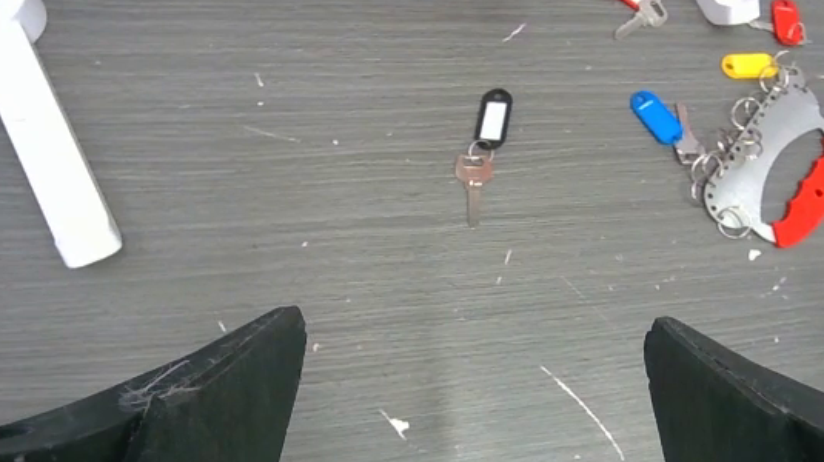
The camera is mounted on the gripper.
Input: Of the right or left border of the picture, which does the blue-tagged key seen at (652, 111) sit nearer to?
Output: Right
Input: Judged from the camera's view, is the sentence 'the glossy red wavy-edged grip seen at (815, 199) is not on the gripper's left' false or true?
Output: True
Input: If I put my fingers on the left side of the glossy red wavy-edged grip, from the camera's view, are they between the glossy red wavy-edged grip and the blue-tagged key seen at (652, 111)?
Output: Yes
